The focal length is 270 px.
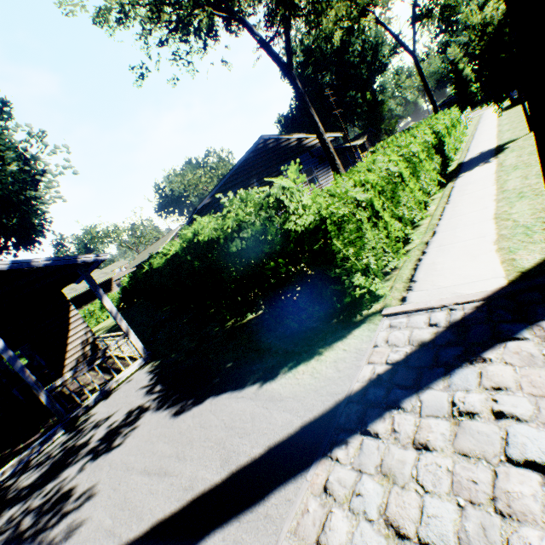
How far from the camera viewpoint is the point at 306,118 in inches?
2522

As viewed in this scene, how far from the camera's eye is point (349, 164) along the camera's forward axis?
67.8 metres

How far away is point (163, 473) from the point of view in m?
3.90

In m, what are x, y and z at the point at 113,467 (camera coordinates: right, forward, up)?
(-2.70, 4.62, -3.32)

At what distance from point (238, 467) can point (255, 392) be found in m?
1.28

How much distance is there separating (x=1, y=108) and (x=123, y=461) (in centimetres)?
1621

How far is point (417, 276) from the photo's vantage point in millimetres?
5109

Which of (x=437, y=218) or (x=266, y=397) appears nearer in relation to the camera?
(x=266, y=397)

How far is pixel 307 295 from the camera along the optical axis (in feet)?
16.5

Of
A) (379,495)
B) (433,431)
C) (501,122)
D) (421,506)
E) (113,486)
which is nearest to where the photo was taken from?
(421,506)

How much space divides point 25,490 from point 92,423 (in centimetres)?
153

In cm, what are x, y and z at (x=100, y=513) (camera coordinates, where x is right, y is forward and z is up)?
(-240, 381, -337)

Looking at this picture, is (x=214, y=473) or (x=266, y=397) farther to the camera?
(x=266, y=397)

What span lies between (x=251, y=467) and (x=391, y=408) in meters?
1.78

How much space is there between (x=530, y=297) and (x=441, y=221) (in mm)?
4090

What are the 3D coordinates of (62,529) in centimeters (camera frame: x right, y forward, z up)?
(-301, 390, -368)

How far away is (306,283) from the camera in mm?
5082

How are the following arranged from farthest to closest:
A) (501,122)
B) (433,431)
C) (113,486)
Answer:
(501,122) → (113,486) → (433,431)

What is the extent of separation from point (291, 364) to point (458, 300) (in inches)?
109

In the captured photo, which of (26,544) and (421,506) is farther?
(26,544)

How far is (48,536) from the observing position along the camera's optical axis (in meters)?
3.91

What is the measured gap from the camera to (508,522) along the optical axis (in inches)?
69.9

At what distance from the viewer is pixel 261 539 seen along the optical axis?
2.49m
